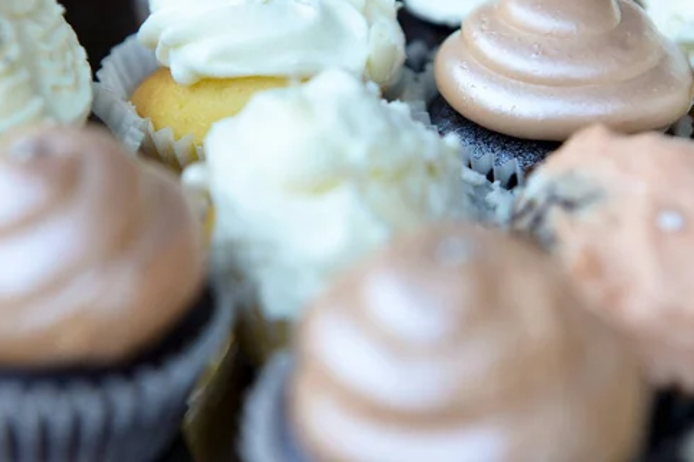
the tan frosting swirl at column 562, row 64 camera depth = 362 millimetres
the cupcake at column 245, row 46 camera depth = 374 millimetres
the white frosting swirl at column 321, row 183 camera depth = 315 millimetres
